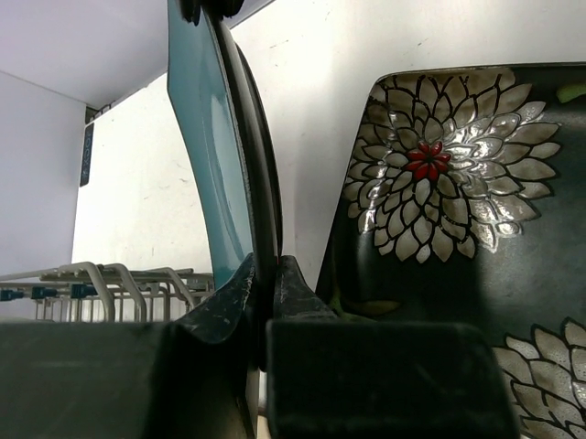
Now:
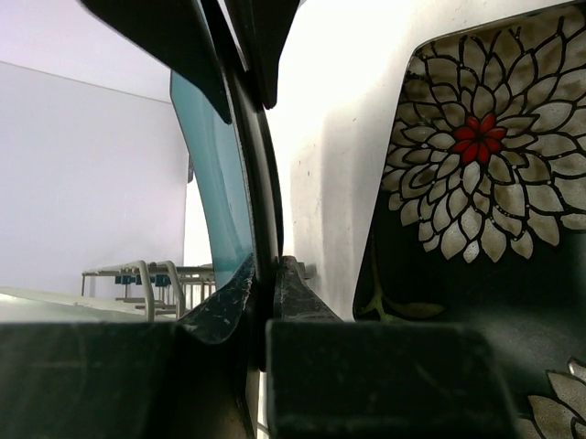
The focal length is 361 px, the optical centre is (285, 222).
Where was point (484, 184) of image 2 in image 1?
[434, 197]
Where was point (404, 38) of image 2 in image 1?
[356, 69]
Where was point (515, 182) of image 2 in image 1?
[460, 197]
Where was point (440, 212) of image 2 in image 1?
[395, 220]
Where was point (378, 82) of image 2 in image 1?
[330, 104]
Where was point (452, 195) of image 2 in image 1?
[406, 206]
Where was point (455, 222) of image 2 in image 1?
[408, 229]
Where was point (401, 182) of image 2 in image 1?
[359, 193]
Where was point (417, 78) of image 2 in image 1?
[378, 103]
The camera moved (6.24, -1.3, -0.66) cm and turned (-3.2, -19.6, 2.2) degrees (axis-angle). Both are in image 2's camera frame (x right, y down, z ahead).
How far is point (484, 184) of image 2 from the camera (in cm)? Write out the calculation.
In image 1: (434, 197)
Lens distortion: small
With the camera's turn undone = (434, 197) rotated by (3.2, 19.6, -2.2) degrees = (610, 158)
Parallax in x = 610 - 484 = 126 px
Pixels from centre = 610 - 285 = 325 px
Depth = (focal length × move right - pixels from centre × move ahead) / parallax = (361 × 6.24 - 325 × (-0.66)) / 126 = (2252.64 - (-214.5)) / 126 = 2467.14 / 126 = 19.6 cm
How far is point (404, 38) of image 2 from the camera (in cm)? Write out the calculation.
In image 1: (356, 69)
Lens distortion: small
With the camera's turn undone = (356, 69) rotated by (3.2, 19.6, -2.2) degrees = (496, 15)
Parallax in x = 496 - 404 = 92 px
Pixels from centre = 496 - 285 = 211 px
Depth = (focal length × move right - pixels from centre × move ahead) / parallax = (361 × 6.24 - 211 × (-0.66)) / 92 = (2252.64 - (-139.26)) / 92 = 2391.9 / 92 = 26.0 cm
